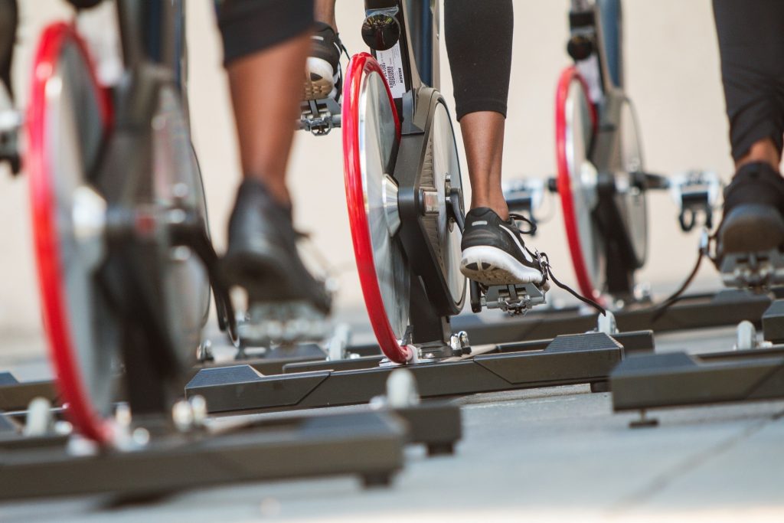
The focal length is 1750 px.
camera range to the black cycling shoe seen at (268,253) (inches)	80.7
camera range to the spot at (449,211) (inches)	125.9
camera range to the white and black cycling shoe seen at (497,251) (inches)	114.6
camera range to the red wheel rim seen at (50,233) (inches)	75.9
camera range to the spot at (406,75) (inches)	126.0
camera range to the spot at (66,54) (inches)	80.6
